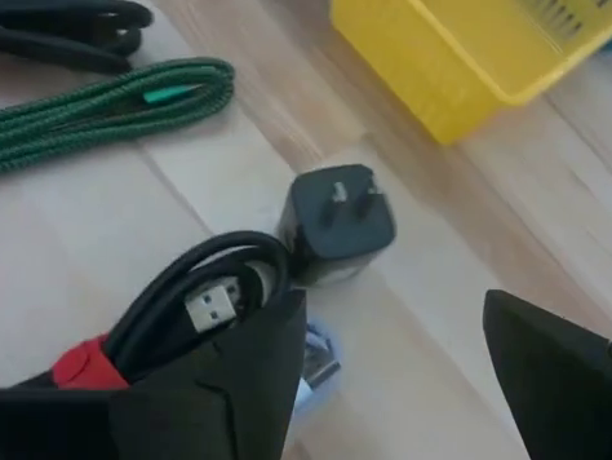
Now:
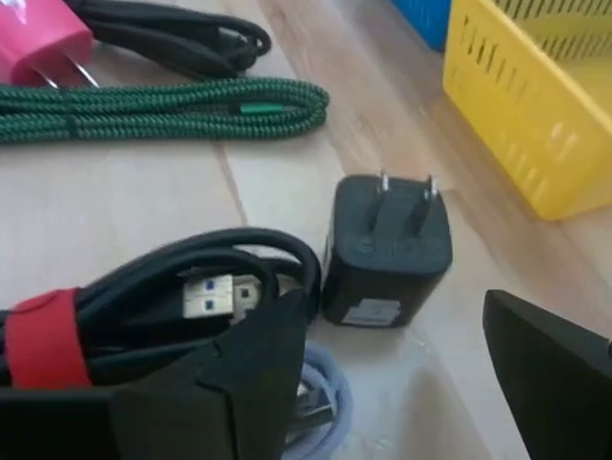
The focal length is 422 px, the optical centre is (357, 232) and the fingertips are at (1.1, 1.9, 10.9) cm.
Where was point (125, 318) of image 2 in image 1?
[152, 349]
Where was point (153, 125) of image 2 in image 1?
[60, 144]
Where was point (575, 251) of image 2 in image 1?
[469, 165]
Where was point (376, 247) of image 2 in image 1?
[337, 238]
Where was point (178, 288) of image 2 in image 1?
[183, 310]
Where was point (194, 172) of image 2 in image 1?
[123, 179]
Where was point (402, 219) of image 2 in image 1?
[350, 207]
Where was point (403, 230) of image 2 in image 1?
[352, 217]
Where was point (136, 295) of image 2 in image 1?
[155, 331]
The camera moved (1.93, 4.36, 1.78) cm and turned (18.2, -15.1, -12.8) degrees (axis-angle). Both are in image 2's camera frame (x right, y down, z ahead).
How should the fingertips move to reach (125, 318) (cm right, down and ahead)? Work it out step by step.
Match in image 1: (152, 349)
Lens distortion: small
Corrected for the turn = (152, 349) rotated by (-18.2, 15.1, 12.8) degrees = (224, 450)
Parallax in y = 450 − 318 = 132 px
Pixels from centre = 450 − 232 = 218 px
Depth = (focal length × move down − pixels from centre × move ahead) ÷ parallax = (422 × 4.36 − 218 × 1.78) ÷ 132 = (1839.92 − 388.04) ÷ 132 = 1451.88 ÷ 132 = 11.0 cm
Right of the camera = (x − centre x) × depth ÷ focal length = (125 − 357) × 11.0 ÷ 422 = -6.0 cm
Down from the camera = (y − centre y) × depth ÷ focal length = (318 − 232) × 11.0 ÷ 422 = 2.2 cm
From the fingertips = (right, down, depth) − fingertips = (-6.0, 2.2, 11.0) − (1.1, 1.9, 10.9) = (-7.1, 0.3, 0.1) cm
Between the fingers? no
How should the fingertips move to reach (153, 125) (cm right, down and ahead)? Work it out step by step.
Match in image 1: (60, 144)
Lens distortion: small
Corrected for the turn = (60, 144) rotated by (-18.2, 15.1, 12.8) degrees = (217, 239)
Parallax in y = 239 − 125 = 114 px
Pixels from centre = 239 − 232 = 7 px
Depth = (focal length × move down − pixels from centre × move ahead) ÷ parallax = (422 × 4.36 − 7 × 1.78) ÷ 114 = (1839.92 − 12.46) ÷ 114 = 1827.46 ÷ 114 = 16.0 cm
Right of the camera = (x − centre x) × depth ÷ focal length = (153 − 357) × 16.0 ÷ 422 = -7.7 cm
Down from the camera = (y − centre y) × depth ÷ focal length = (125 − 232) × 16.0 ÷ 422 = -4.1 cm
From the fingertips = (right, down, depth) − fingertips = (-7.7, -4.1, 16.0) − (1.1, 1.9, 10.9) = (-8.8, -6.0, 5.1) cm
Between the fingers? no
